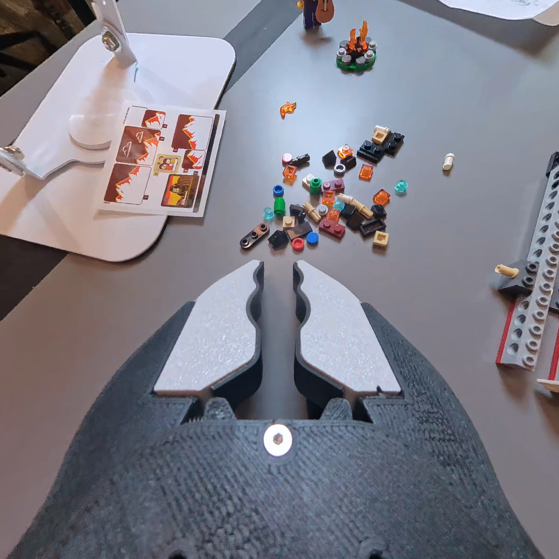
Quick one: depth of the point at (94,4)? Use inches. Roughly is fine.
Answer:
7 inches
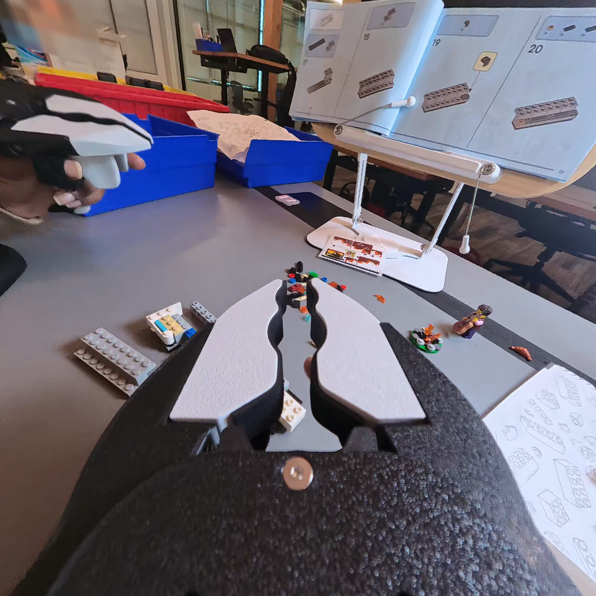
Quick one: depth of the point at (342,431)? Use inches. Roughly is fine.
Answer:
3 inches
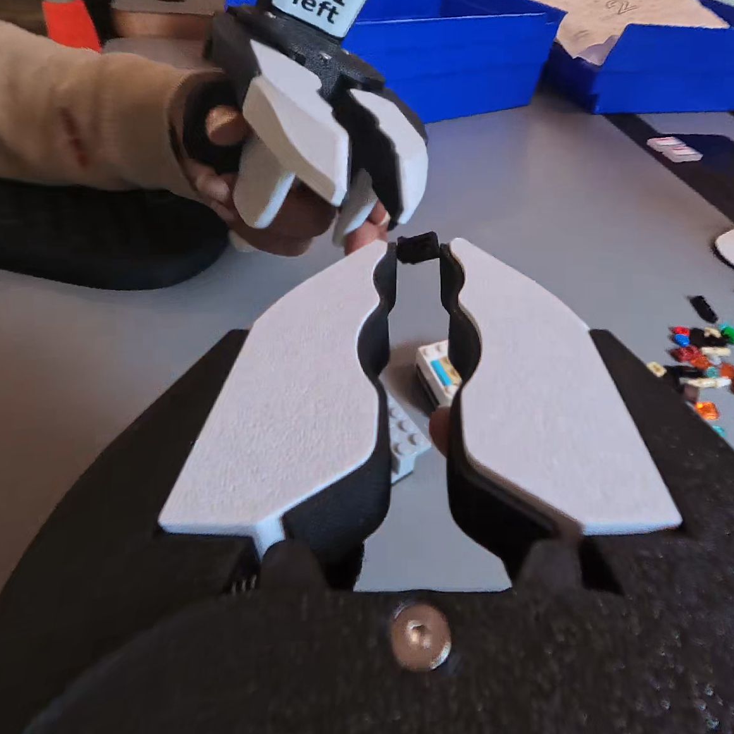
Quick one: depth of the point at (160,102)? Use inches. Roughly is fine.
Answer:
11 inches
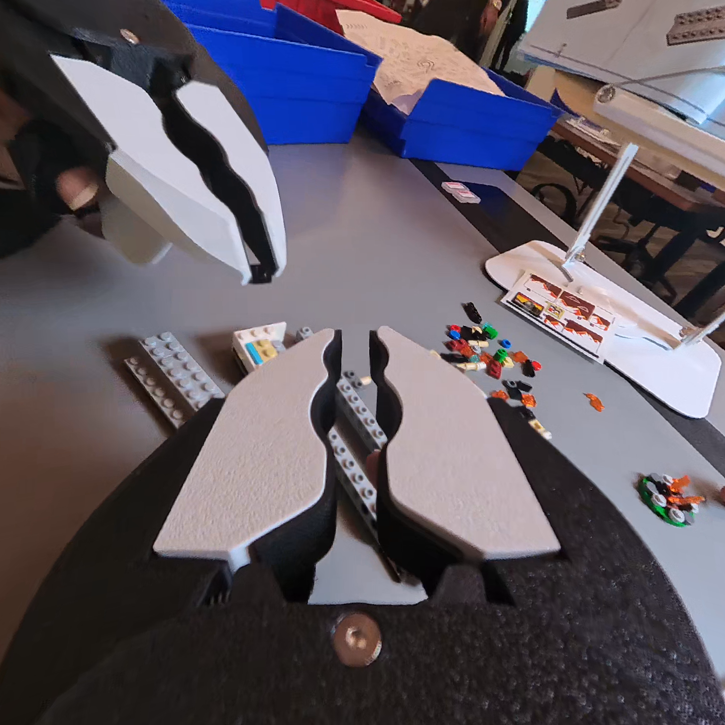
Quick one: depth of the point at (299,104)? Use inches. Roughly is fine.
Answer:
18 inches
